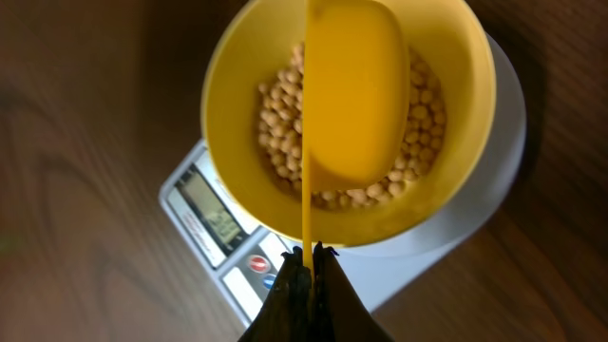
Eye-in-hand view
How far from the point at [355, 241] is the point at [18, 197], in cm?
About 34.3 cm apart.
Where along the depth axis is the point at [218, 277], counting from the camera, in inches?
Around 8.3 in.
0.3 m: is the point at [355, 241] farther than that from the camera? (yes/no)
no
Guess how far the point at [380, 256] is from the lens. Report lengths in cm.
16.2 cm or so.
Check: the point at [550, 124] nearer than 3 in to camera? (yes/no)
no
